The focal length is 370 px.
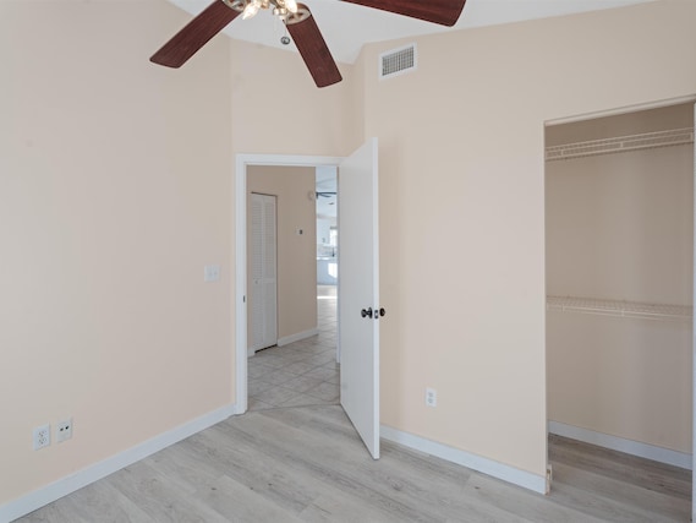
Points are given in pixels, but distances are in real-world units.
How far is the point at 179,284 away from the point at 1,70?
1419 millimetres

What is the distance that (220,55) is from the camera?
9.10ft

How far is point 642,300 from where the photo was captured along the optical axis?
7.37ft

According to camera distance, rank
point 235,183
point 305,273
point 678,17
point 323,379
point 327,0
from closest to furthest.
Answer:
point 678,17, point 327,0, point 235,183, point 323,379, point 305,273

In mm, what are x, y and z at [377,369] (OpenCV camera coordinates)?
(184, 664, 2257)

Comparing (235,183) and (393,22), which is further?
(235,183)

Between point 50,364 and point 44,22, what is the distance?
1779mm

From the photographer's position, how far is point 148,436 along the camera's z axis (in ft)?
7.98

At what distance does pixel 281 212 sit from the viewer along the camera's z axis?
197 inches

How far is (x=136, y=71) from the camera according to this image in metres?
2.32

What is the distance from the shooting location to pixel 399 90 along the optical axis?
2.45 meters

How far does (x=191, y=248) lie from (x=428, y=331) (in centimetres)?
176

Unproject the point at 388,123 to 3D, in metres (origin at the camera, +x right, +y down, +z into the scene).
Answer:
(0.28, -0.95, 2.51)

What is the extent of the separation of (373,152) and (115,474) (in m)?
2.45

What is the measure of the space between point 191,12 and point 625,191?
10.2ft

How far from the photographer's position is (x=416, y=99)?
93.6 inches

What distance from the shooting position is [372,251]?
2267 mm

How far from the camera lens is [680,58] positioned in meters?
1.64

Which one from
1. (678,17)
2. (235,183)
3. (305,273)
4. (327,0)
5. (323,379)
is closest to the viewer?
(678,17)

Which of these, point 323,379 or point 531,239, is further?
point 323,379

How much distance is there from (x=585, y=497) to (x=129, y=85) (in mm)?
3527

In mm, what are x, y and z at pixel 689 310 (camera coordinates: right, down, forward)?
(1977, 283, 2050)

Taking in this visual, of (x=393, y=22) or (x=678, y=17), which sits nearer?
(x=678, y=17)
